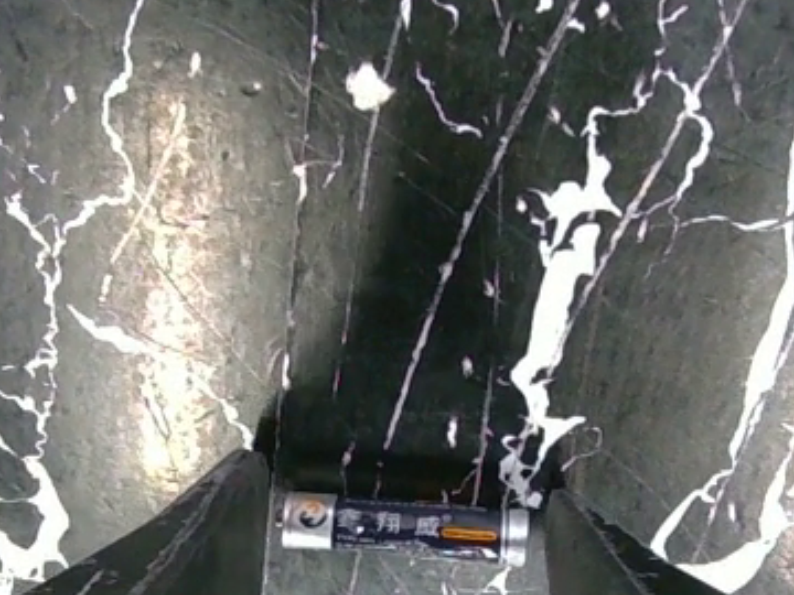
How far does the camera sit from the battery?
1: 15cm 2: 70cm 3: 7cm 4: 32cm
1
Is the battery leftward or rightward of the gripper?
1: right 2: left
2
